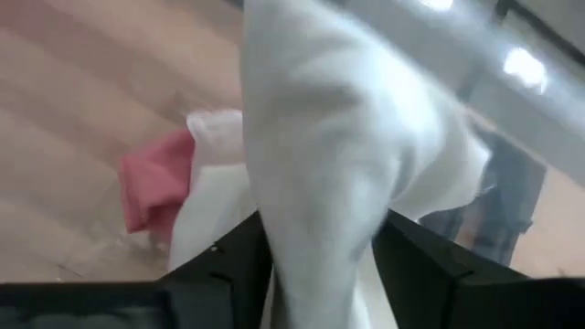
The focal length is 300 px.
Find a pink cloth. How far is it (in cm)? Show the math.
Pixel: (150, 187)
Edge pixels: (120, 179), (189, 187)
Size in the image = √((189 − 120)² + (187 − 179)²) = 69 px
Actual size ≈ 3.8 cm
Depth = focal length × actual size ÷ size in the image = 300 × 3.8 ÷ 69 = 16.5 cm
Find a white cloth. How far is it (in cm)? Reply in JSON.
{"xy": [347, 182], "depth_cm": 7.8}
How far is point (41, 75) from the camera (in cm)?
18.0
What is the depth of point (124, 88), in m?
0.191
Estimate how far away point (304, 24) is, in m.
0.088
